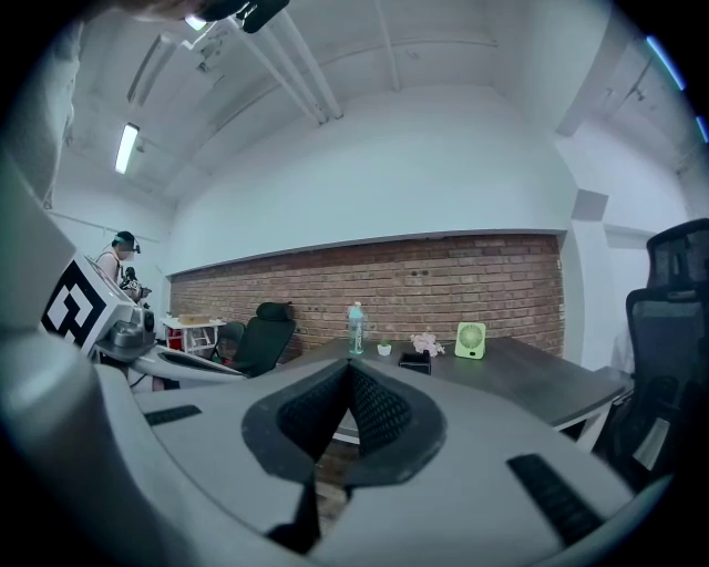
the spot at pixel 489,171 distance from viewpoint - 33 inches
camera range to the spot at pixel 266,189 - 57 inches
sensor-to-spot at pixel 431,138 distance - 38 inches
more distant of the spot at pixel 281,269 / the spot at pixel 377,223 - The spot at pixel 281,269
